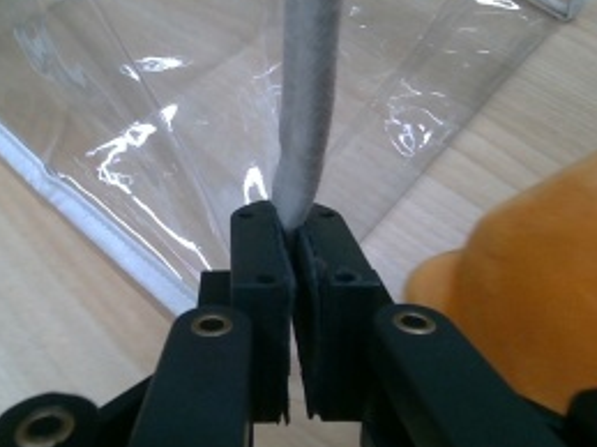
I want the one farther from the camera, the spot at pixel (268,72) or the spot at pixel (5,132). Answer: The spot at pixel (268,72)
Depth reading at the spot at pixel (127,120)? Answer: About 0.21 m
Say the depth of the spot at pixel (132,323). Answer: About 0.17 m
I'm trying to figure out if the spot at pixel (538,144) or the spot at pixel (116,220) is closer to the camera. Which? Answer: The spot at pixel (116,220)
